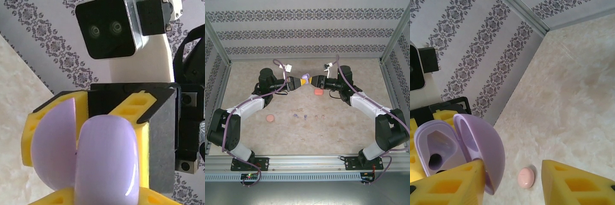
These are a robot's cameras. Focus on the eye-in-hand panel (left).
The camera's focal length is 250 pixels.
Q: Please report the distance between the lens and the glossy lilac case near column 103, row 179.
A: 2.7 inches
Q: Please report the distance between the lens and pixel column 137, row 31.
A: 6.6 inches
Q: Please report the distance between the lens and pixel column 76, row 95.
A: 6.8 inches
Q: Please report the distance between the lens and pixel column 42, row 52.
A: 29.1 inches
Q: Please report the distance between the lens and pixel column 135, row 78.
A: 7.6 inches
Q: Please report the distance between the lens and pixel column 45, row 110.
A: 6.2 inches
